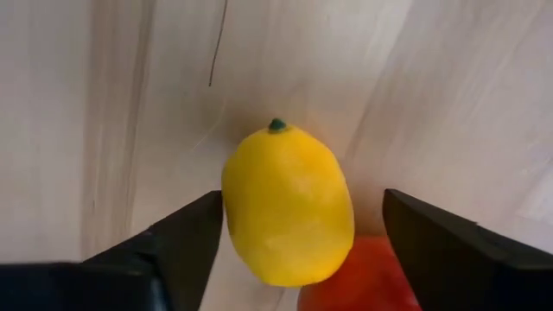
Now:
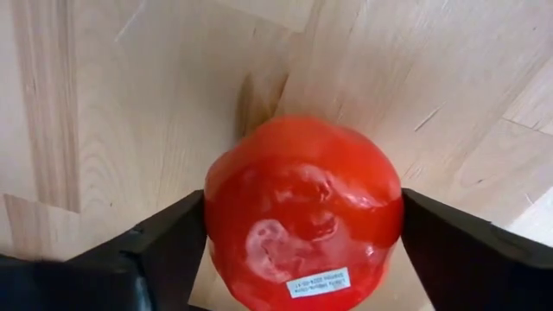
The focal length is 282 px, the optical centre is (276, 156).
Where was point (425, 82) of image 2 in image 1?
[448, 190]
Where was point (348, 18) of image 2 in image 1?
[383, 146]
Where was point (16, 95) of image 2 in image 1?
[75, 214]
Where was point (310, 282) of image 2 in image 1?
out of view
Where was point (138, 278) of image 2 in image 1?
on the gripper
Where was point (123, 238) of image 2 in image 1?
on the gripper
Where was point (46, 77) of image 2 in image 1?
[105, 198]
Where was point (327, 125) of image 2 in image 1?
[379, 248]
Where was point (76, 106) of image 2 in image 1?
[131, 221]
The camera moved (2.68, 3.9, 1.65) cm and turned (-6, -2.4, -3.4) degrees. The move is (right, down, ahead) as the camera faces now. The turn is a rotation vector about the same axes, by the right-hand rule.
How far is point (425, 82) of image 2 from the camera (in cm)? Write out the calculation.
Match in image 1: (448, 190)
Lens distortion: small
Without the rotation = (448, 190) rotated by (6, 2.4, 3.4) degrees = (461, 171)
Parallax in y = 171 - 82 = 89 px
Pixels from centre = 171 - 156 = 15 px
Depth = (focal length * move down - pixels from centre * move ahead) / parallax = (282 * 3.9 - 15 * 1.65) / 89 = (1099.8 - 24.75) / 89 = 1075.05 / 89 = 12.1 cm
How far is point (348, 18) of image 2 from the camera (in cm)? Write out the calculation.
Match in image 1: (383, 146)
Lens distortion: small
Without the rotation = (383, 146) rotated by (6, 2.4, 3.4) degrees = (399, 123)
Parallax in y = 123 - 18 = 105 px
Pixels from centre = 123 - 156 = -33 px
Depth = (focal length * move down - pixels from centre * move ahead) / parallax = (282 * 3.9 - (-33) * 1.65) / 105 = (1099.8 - (-54.45)) / 105 = 1154.25 / 105 = 11.0 cm
